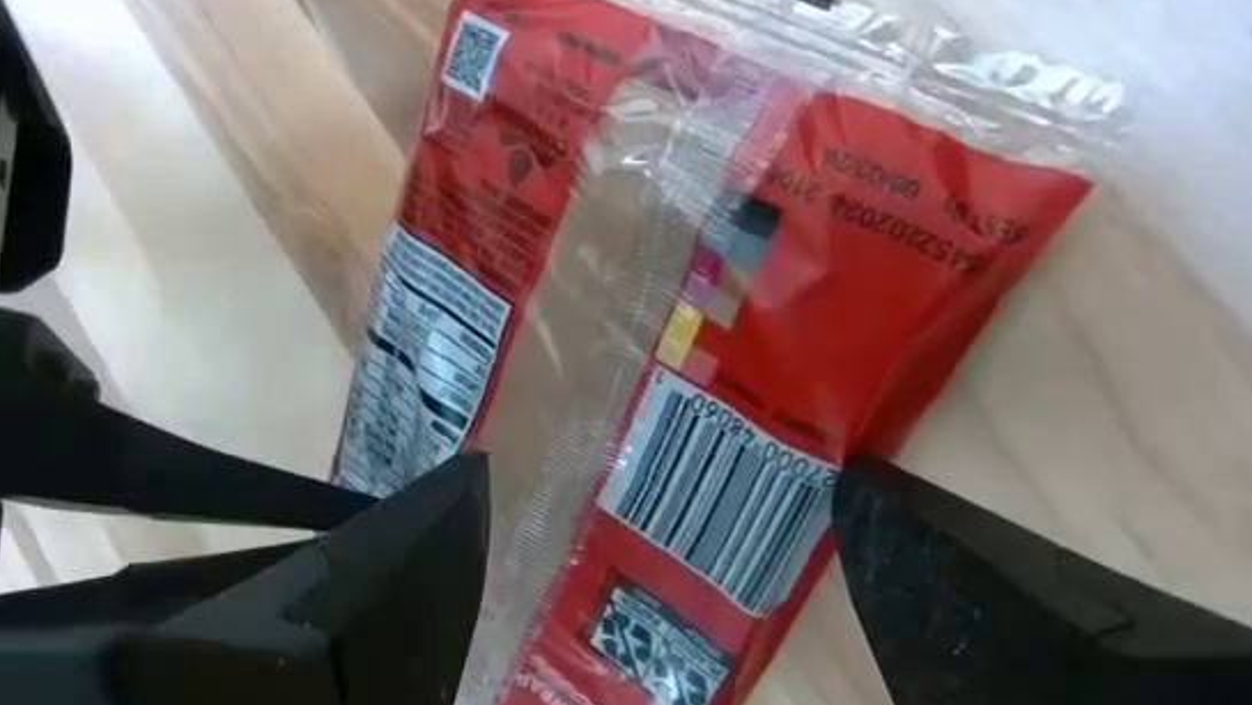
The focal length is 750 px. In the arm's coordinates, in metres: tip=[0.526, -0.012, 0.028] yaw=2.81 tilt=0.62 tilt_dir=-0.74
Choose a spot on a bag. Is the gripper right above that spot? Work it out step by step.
Bag: pixel (704, 354)
Going straight down, the gripper lands at: (687, 469)
Error right in the picture: about 0.002 m
Error up in the picture: about 0.018 m
Picture right, in the arm's axes = (cos(yaw), sin(yaw)) = (cos(2.81), sin(2.81)) = (-0.946, 0.326)
Picture up, in the arm's axes = (-sin(yaw), cos(yaw)) = (-0.326, -0.946)
Move = error right * picture right + error up * picture up = 0.002 * (-0.946, 0.326) + 0.018 * (-0.326, -0.946) = (-0.008, -0.016) m
New position = tip + move = (0.526, -0.012) + (-0.008, -0.016) = (0.518, -0.028) m
Length of the move = sqrt((-0.008)^2 + (-0.016)^2) = 0.018 m
Lined up (within 0.02 m)? 0.018 < 0.02, so yes
